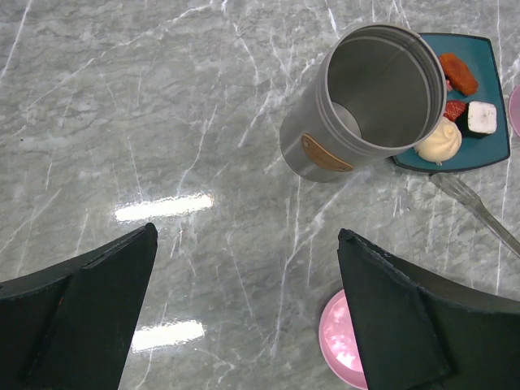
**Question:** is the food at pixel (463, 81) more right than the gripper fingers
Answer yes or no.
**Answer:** yes

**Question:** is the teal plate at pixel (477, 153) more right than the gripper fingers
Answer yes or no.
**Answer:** yes

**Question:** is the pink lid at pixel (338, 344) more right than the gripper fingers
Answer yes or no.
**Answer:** yes

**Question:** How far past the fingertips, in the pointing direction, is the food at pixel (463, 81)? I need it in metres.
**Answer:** 0.302 metres

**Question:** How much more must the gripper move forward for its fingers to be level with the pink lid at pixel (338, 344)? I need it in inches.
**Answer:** 0.8 inches

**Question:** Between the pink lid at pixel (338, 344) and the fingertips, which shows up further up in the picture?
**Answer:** the fingertips

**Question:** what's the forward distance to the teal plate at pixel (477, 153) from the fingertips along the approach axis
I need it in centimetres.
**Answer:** 22.9 centimetres

